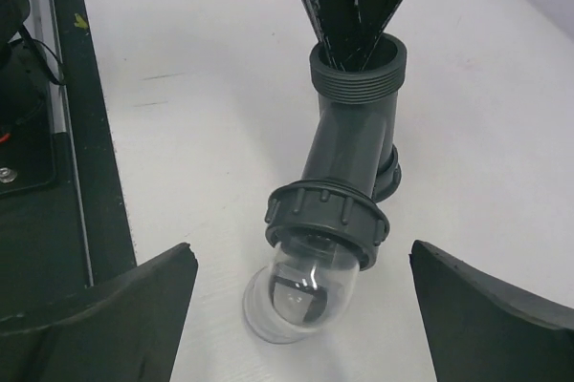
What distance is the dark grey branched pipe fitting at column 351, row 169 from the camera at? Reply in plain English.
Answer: Around 20.8cm.
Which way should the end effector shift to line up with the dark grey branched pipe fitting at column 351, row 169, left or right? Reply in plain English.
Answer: Confirmed: right.
